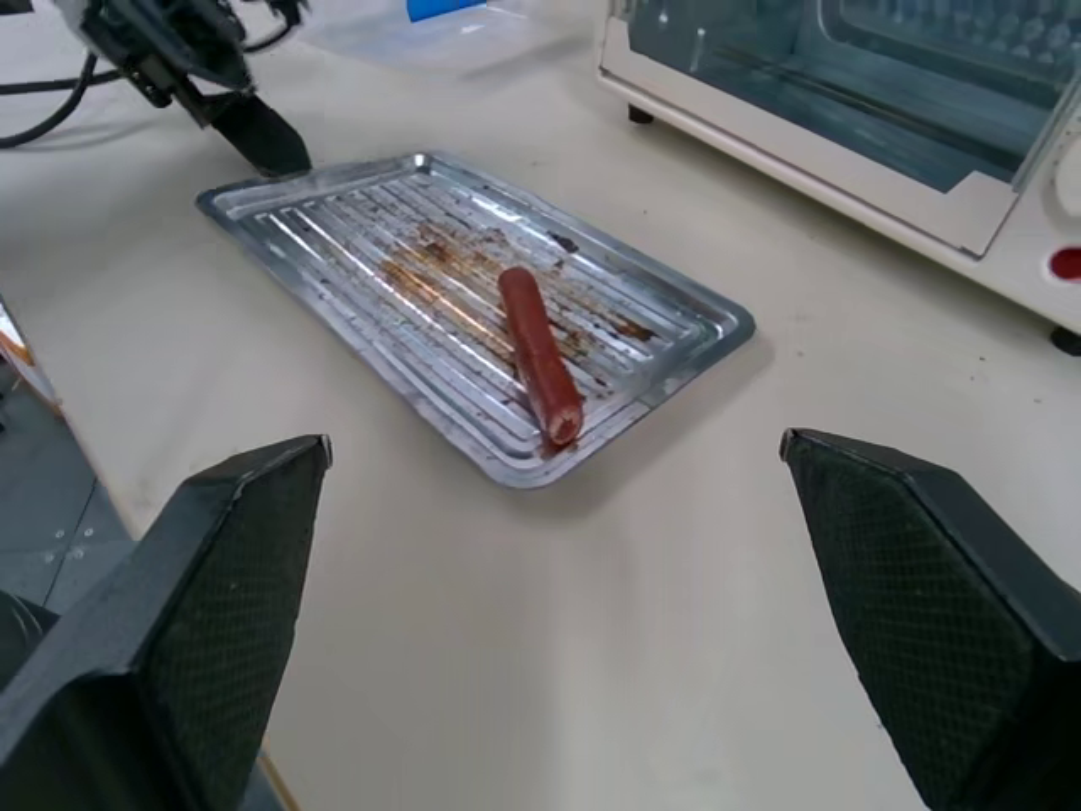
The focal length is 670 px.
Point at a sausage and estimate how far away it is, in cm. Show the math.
Position in the image: (549, 384)
Edge pixels: (516, 365), (557, 349)
Span in the image = sqrt((557 - 516)**2 + (365 - 349)**2) = 44 px
Physical span ~ 1.6 cm
Depth = focal length * physical span / span in the image = 670 * 1.6 / 44 = 24.4 cm
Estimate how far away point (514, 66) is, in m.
0.526
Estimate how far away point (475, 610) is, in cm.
19.8
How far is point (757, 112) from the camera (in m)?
0.350
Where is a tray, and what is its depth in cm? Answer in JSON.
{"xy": [392, 249], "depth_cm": 32.1}
